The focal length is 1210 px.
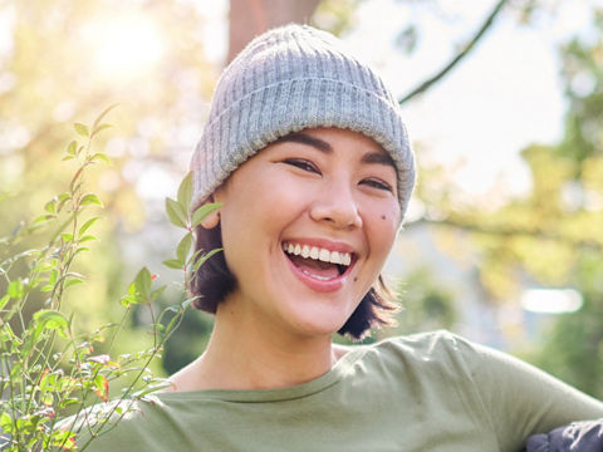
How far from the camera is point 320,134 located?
2.54 m

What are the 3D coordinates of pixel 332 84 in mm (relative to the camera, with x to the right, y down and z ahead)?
(66, -301, 2590)

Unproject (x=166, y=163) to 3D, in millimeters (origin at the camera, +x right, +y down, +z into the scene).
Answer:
(-1005, -471, 9407)

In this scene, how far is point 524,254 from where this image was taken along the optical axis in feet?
35.9

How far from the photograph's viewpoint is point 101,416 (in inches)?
90.0

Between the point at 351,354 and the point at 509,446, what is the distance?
0.44 meters

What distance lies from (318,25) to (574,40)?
9.40m

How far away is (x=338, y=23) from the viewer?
657cm

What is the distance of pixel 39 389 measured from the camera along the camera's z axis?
195cm

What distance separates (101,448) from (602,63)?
44.2ft

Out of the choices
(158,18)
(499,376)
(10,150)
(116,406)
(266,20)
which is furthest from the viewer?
(10,150)

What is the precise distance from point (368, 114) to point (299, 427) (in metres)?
0.69

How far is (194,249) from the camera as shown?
285cm

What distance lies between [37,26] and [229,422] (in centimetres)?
729

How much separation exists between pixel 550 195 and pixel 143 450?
8.96m

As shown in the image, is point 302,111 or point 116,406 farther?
point 302,111

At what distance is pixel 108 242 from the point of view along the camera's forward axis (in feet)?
64.8

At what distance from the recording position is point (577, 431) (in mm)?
2710

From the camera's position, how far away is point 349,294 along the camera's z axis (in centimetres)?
260

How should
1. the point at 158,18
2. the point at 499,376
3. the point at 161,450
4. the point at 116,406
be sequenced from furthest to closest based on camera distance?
the point at 158,18
the point at 499,376
the point at 161,450
the point at 116,406

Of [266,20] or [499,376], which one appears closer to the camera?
[499,376]

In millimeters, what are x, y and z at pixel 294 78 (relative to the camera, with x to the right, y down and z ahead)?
(-13, -315, 2605)

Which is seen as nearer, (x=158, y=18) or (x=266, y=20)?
(x=266, y=20)
